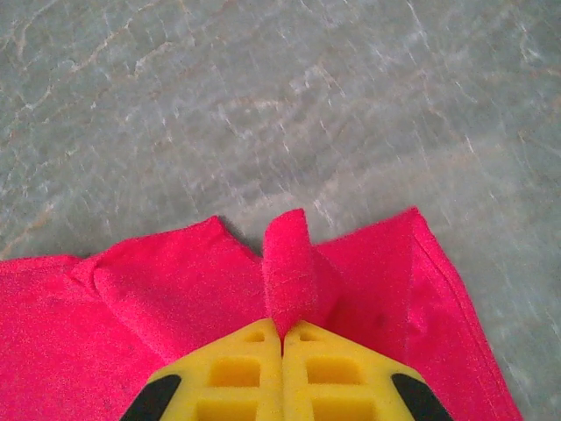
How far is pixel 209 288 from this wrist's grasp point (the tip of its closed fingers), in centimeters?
14.4

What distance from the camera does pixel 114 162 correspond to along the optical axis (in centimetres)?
27.0

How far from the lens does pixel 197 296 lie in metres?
0.227

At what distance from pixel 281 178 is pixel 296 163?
0.046ft

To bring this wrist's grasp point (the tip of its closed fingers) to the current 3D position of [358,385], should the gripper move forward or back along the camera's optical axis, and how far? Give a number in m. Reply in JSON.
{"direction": "back", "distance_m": 0.031}

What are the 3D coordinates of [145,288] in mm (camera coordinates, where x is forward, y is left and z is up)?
(235, 95, -55)

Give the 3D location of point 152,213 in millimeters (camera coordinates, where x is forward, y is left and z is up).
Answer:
(256, 99, -4)

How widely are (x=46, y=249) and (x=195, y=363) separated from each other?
0.285 meters

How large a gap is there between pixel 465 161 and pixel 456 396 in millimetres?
127

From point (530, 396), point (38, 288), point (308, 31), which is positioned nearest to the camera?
point (530, 396)

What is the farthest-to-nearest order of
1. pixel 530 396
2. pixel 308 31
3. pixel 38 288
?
pixel 38 288
pixel 308 31
pixel 530 396

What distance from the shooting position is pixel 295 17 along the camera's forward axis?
0.231 m

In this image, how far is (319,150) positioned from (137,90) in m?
0.156

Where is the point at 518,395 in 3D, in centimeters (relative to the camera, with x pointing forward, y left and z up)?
(17.9, -12.4, -9.9)

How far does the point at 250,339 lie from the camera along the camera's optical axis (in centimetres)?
7.9

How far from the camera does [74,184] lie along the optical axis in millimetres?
282

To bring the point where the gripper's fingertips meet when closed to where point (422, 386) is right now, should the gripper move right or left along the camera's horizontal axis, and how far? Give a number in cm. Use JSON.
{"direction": "right", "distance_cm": 2.4}

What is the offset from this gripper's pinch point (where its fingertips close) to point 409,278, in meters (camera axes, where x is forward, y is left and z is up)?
(0.091, -0.067, -0.003)

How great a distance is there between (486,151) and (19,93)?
38.0cm

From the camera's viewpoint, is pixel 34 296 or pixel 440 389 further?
pixel 34 296

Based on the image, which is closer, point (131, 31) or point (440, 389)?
point (440, 389)

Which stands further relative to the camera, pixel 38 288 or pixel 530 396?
pixel 38 288

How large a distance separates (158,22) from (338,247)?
222 mm

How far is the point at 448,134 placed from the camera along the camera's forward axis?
0.648 ft

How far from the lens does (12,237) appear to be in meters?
0.300

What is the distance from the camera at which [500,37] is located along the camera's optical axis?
19.2 centimetres

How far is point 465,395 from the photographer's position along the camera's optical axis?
0.177 metres
